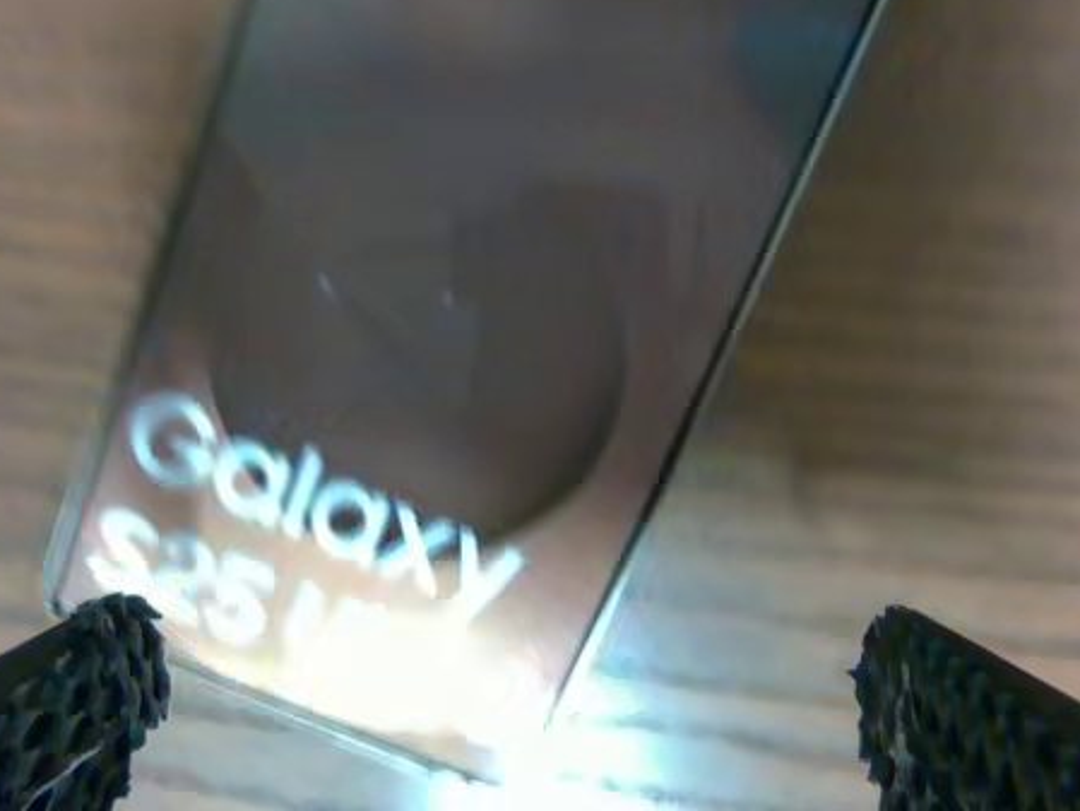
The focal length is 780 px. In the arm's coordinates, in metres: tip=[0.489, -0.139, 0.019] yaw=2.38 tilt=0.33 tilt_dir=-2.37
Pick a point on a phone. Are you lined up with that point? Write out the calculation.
Phone: at (518, 121)
Where the gripper would land: (502, 580)
Offset right in the image ~ 0.002 m
Offset up in the image ~ 0.068 m
Image right, in the arm's axes = (cos(yaw), sin(yaw)) = (cos(2.38), sin(2.38)) = (-0.724, 0.690)
Image up, in the arm's axes = (-sin(yaw), cos(yaw)) = (-0.690, -0.724)
Move = offset right * image right + offset up * image up = 0.002 * (-0.724, 0.690) + 0.068 * (-0.690, -0.724) = (-0.048, -0.048) m
Target = tip + move = (0.489, -0.139) + (-0.048, -0.048) = (0.441, -0.187) m
Distance to move = sqrt((-0.048)**2 + (-0.048)**2) = 0.068 m
Lined up (within 0.02 m)? 0.068 >= 0.02, so no
